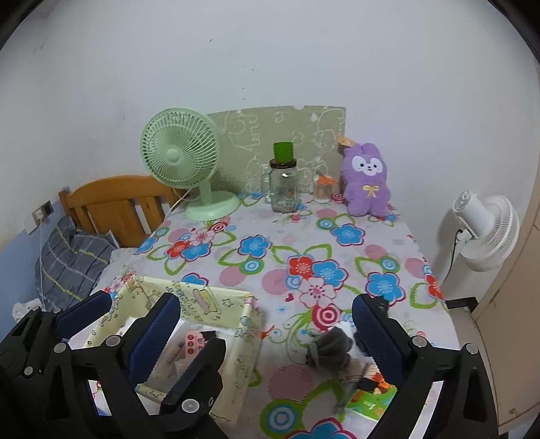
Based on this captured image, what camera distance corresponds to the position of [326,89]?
53.0 centimetres

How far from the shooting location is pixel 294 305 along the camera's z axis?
0.33 meters

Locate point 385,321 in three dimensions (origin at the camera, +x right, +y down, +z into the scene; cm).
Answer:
(5.2, 4.4, 7.8)

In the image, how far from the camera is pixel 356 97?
1.720 feet

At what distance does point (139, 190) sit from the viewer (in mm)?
752

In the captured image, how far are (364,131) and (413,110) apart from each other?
0.625 ft

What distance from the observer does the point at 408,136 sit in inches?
21.48

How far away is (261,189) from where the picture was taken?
727mm

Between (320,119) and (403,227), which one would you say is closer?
(403,227)

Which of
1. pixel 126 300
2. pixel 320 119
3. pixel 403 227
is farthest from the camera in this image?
pixel 320 119

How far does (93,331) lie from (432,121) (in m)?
0.94

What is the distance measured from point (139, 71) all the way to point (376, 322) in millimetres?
899

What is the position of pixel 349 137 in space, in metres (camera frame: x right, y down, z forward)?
(0.241, -0.252, 0.592)

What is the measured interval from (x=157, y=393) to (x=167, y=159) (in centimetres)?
46.7

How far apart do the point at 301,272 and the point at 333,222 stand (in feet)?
0.65

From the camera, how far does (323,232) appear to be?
1.637 feet

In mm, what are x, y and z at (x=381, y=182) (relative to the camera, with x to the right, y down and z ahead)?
(305, -106, 528)

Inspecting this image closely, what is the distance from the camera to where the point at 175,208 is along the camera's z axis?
2.363 ft

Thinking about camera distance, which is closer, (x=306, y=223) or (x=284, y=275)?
(x=284, y=275)

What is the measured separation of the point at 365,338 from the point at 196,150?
0.48 meters

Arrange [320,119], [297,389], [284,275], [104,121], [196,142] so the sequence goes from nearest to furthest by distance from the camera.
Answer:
[297,389]
[284,275]
[196,142]
[320,119]
[104,121]

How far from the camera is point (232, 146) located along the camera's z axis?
66.3 cm
